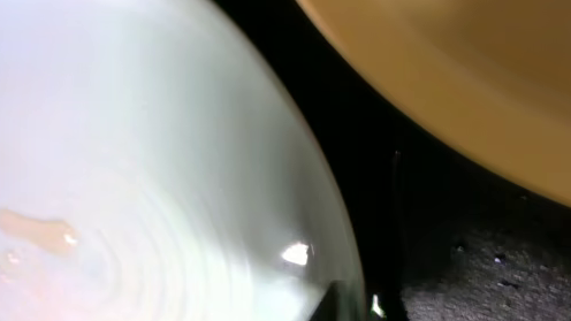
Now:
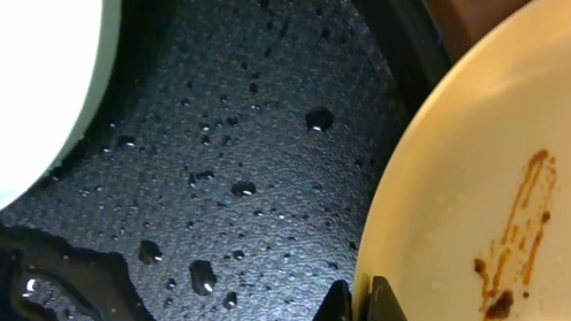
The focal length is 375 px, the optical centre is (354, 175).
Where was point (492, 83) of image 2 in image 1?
out of view
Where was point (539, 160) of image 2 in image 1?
out of view
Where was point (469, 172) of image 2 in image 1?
out of view
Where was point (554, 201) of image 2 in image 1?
out of view
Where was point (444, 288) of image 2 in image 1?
out of view
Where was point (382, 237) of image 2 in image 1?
out of view
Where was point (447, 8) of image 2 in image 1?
out of view
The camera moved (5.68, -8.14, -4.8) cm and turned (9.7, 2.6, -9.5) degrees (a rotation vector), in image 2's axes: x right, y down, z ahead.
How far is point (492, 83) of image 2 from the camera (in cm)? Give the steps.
In image 1: out of view, so can't triangulate
Depth by eye ~ 11.1 cm
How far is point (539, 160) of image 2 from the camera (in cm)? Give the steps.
In image 1: out of view, so can't triangulate
Depth by eye ~ 11.5 cm
